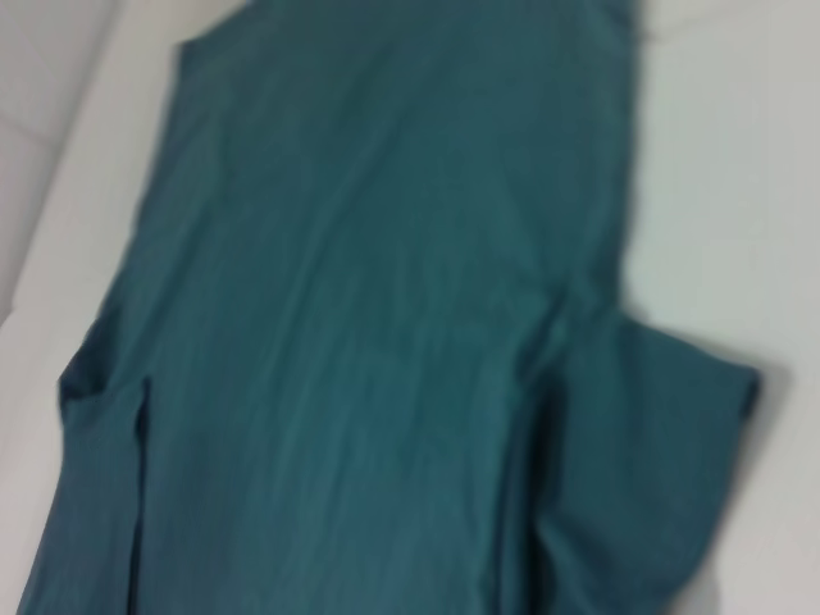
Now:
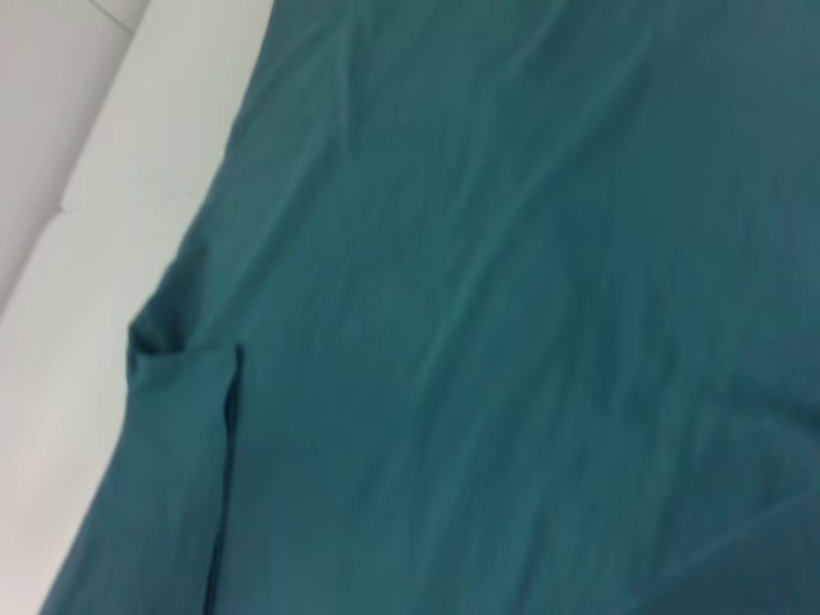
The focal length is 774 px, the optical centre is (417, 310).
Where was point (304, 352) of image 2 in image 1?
[192, 368]
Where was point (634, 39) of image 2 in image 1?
[398, 81]
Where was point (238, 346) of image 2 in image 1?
[146, 378]
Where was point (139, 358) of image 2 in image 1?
[68, 405]
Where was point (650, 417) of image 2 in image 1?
[411, 344]
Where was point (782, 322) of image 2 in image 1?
[484, 256]
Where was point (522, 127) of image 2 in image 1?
[331, 161]
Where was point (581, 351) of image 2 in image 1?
[370, 312]
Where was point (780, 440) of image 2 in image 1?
[483, 335]
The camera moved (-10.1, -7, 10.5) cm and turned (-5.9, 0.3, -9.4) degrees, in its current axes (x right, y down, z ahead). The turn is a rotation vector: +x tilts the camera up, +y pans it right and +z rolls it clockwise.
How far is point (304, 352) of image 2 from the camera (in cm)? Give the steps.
In image 1: (192, 368)
Lens distortion: small
With the camera's turn undone = (192, 368) rotated by (5.9, -0.3, 9.4) degrees = (188, 251)
Shift in x = 188 - 304 = -116 px
Pixels from centre = 188 - 417 = -229 px
Depth = (focal length * move right - pixels from centre * move ahead) / shift = (774 * (-10.1) - (-229) * 10.5) / (-116) = (-7817.4 - (-2404.5)) / (-116) = -5412.9 / (-116) = 46.7 cm
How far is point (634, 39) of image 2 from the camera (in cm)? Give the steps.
In image 1: (398, 81)
Lens distortion: small
With the camera's turn undone = (398, 81) rotated by (5.9, -0.3, 9.4) degrees = (439, -9)
Shift in x = 439 - 634 = -195 px
Pixels from centre = 439 - 417 = 22 px
Depth = (focal length * move right - pixels from centre * move ahead) / shift = (774 * (-10.1) - 22 * 10.5) / (-195) = (-7817.4 - 231) / (-195) = -8048.4 / (-195) = 41.3 cm
